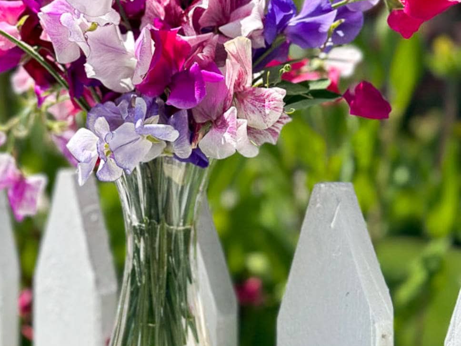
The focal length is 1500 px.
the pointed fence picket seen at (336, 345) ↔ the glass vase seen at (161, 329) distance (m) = 0.112
